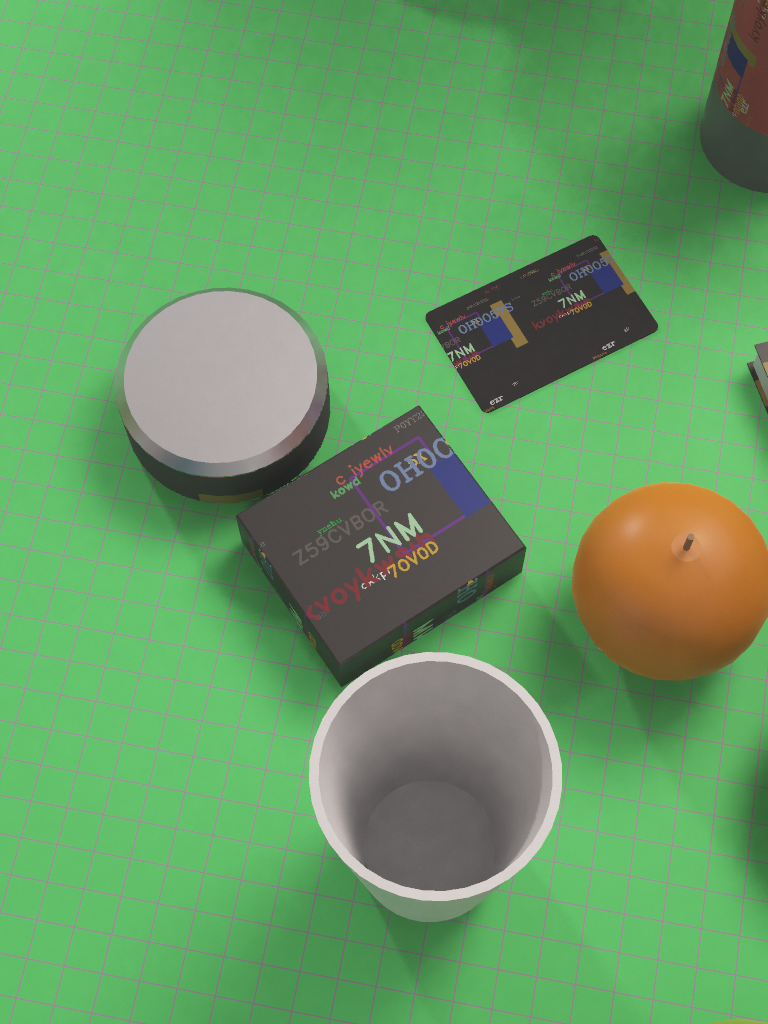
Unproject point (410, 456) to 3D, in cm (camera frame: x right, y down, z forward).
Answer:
(1.0, -2.2, 64.8)

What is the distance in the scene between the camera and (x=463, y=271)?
2.340ft

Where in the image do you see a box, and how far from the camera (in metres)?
(381,544), 0.633 metres

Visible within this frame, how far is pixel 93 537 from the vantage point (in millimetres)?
666

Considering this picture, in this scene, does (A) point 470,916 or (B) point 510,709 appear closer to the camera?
(B) point 510,709

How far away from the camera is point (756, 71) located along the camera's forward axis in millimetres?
663

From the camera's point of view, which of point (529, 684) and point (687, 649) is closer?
point (687, 649)

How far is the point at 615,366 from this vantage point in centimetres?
69.4

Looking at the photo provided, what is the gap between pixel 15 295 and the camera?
27.97 inches

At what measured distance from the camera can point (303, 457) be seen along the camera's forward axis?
0.662 m

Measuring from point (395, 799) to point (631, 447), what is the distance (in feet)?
0.581

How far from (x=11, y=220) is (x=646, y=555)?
32.5 centimetres

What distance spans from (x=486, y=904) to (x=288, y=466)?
0.611 ft

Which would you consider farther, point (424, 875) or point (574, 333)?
point (574, 333)

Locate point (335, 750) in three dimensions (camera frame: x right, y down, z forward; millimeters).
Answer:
(-16, 77, 533)

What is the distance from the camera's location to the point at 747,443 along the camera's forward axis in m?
0.680

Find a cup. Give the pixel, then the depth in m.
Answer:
(435, 781), 0.622 m

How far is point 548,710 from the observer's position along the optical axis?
636 mm

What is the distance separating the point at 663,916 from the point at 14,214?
15.92 inches
